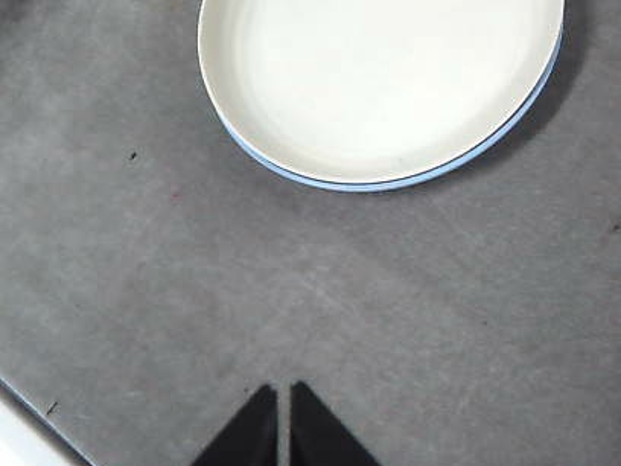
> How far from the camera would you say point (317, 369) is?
It's roughly 0.354 meters from the lens.
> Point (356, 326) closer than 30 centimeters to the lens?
no
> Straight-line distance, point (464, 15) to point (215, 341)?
I'd say 0.230 meters.
